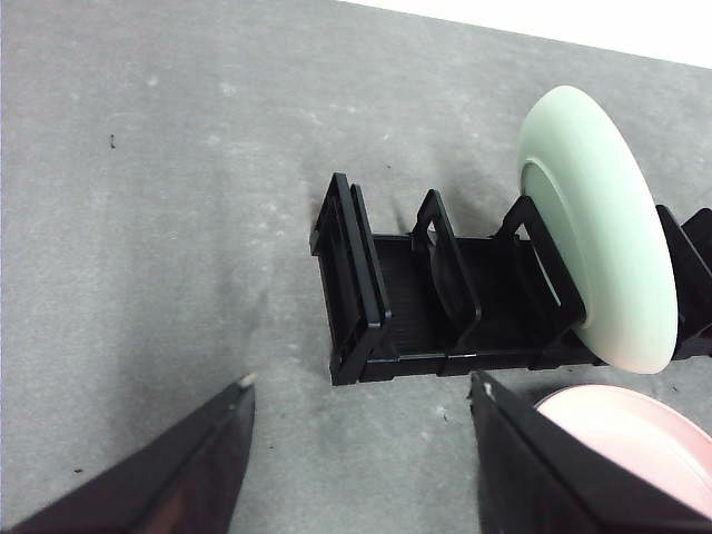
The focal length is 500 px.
For the TCP to aim directly at the pink plate @ (639, 433), the required in-plane correction is 20.1 centimeters right and 17.4 centimeters down.
Counting only the direction the gripper points, the pink plate @ (639, 433) is ahead of the jaw tips by 20.2 centimeters.
Relative to my fingers, the black rack @ (426, 300) is on my right.
